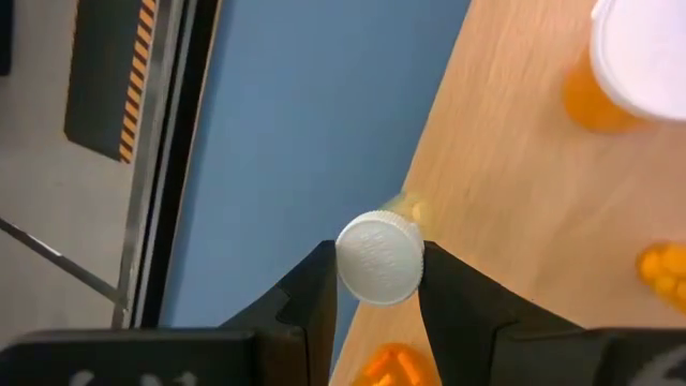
Which object lies further away from the lens, the spot at (x=243, y=98) or the spot at (x=609, y=59)? Format: JSON

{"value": "spot at (x=243, y=98)"}

What's the distance to the spot at (x=230, y=134) from the camera position? Give it in inches. Format: JSON

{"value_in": 11.5}

What distance separates the spot at (x=225, y=240) from the camera? Give it in inches. Format: JSON

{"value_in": 12.0}

